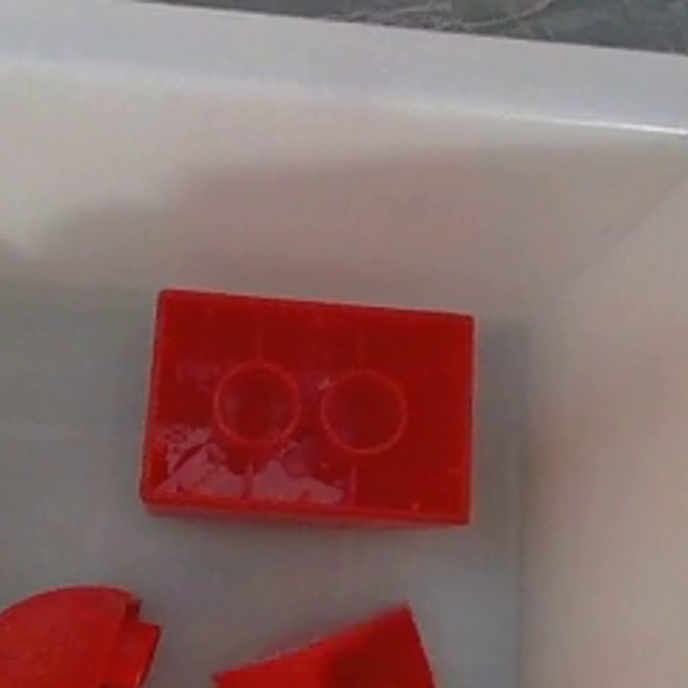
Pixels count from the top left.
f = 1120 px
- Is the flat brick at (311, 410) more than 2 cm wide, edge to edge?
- Yes
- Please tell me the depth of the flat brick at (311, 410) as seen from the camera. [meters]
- Around 0.163 m.
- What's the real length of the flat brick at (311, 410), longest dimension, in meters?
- Maybe 0.048 m.
